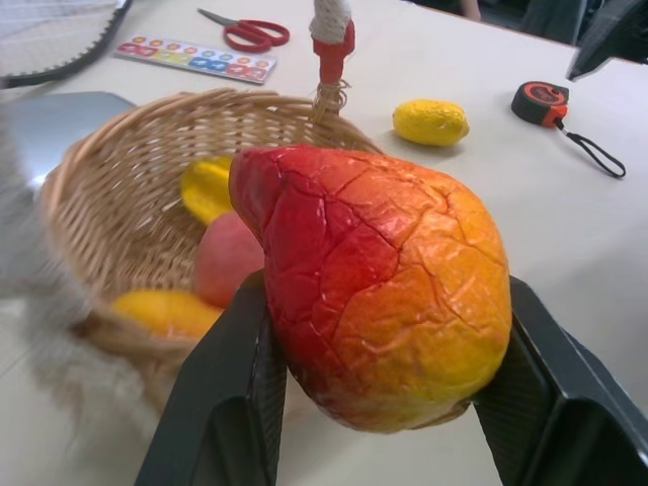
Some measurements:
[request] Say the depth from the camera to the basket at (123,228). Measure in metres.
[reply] ~0.264 metres.
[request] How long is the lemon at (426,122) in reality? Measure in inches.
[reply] ~2.9 inches.
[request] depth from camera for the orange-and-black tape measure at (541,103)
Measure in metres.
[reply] ~0.466 metres.
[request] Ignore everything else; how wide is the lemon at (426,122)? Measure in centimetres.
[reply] ~4.4 centimetres.
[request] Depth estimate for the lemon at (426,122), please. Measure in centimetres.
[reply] ~40.2 centimetres.
